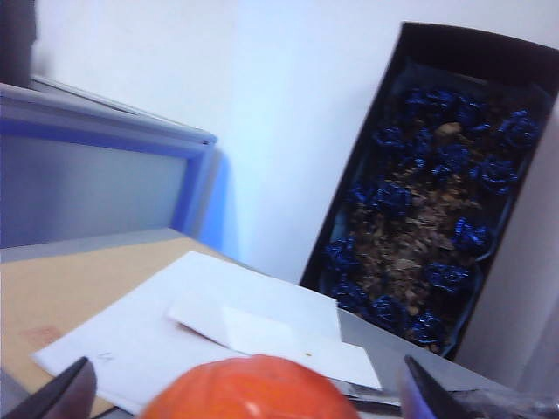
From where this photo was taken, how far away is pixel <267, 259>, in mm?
743 mm.
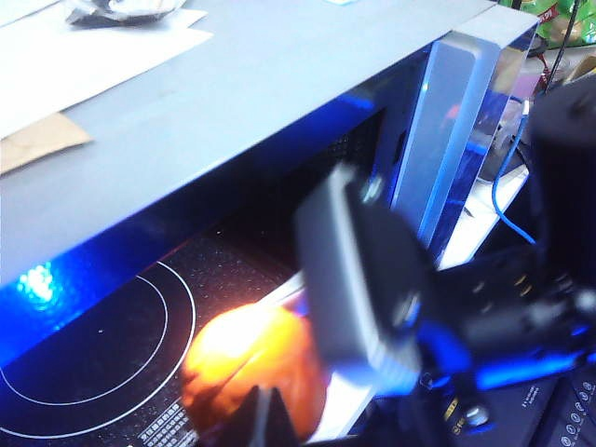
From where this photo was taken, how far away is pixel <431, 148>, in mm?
273 mm.
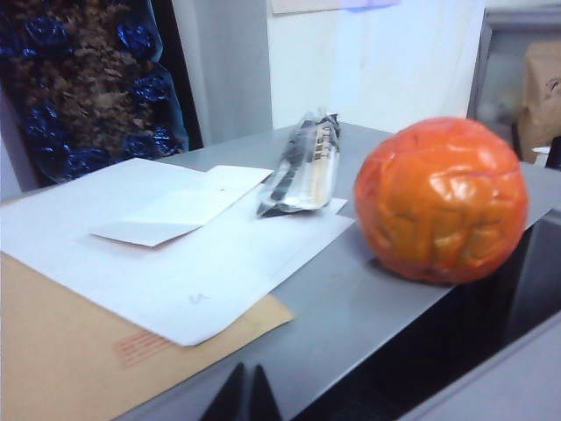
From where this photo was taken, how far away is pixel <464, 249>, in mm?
163 mm.
